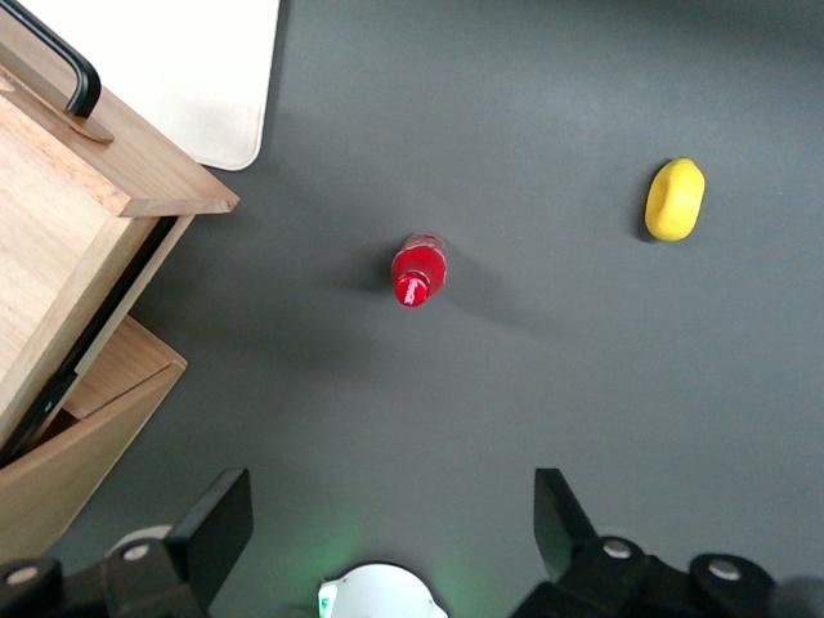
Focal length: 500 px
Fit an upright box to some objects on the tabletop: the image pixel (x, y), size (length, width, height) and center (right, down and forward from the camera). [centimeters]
- red bottle: [419, 269]; [4.5, 4.5, 19.1]; [1.2, -5.1, 49.0] cm
- yellow mango: [676, 192]; [8.2, 4.4, 5.5]; [27.2, -11.6, 51.9] cm

